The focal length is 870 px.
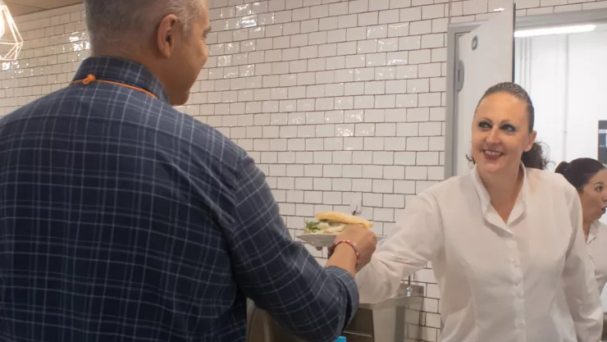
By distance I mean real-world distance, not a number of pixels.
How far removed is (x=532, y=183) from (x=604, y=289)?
377 cm

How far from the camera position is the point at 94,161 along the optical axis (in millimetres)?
1354

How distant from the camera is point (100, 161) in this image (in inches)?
53.2

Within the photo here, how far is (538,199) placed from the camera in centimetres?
272

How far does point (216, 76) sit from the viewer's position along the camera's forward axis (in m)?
6.68

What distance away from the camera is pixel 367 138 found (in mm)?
5661

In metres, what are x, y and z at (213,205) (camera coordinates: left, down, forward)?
(0.14, 0.05, 1.35)

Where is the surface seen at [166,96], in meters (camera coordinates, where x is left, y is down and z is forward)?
(0.23, -0.13, 1.51)

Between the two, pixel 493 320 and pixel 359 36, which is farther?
pixel 359 36

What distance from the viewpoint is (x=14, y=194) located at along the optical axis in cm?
140

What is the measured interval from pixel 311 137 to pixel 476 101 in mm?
1556

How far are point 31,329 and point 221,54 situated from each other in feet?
17.6

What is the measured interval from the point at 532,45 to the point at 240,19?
91.4 inches

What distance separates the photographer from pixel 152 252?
134 cm

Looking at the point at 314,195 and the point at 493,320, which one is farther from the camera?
the point at 314,195

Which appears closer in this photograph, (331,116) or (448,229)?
(448,229)

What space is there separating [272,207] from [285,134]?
4.78m

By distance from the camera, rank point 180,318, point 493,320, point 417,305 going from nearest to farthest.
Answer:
point 180,318 < point 493,320 < point 417,305

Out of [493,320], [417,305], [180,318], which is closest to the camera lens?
[180,318]

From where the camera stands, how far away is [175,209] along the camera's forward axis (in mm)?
1337

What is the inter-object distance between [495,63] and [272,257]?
3349mm

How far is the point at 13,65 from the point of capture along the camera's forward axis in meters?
8.48

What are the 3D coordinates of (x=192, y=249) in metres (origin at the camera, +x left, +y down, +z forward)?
(0.17, 0.12, 1.35)
